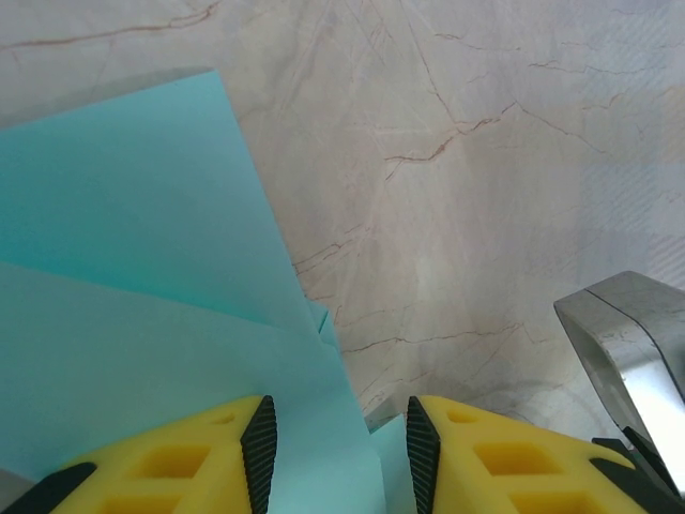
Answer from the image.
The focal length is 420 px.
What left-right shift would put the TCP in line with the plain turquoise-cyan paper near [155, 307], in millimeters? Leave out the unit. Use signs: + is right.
-33

